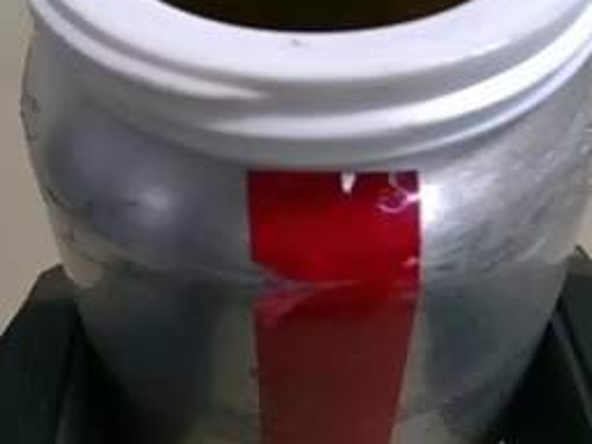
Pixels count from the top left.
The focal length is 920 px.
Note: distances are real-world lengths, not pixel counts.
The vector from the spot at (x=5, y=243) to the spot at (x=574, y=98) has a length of 26.7 cm.
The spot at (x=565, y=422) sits 8.9 cm from the camera.
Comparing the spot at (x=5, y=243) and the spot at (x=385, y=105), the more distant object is the spot at (x=5, y=243).
